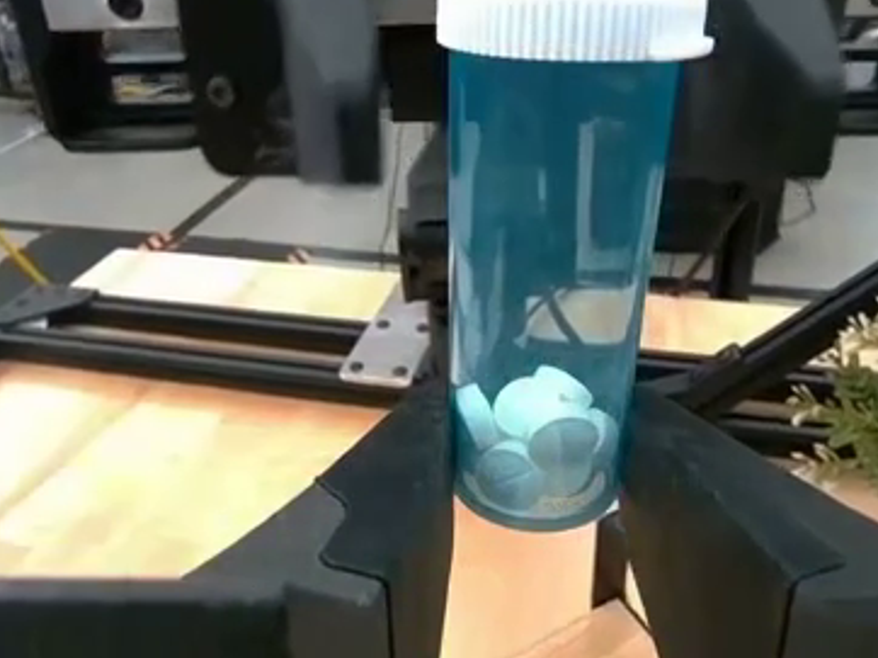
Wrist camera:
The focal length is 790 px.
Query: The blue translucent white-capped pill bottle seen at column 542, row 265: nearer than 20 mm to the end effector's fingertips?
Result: No.
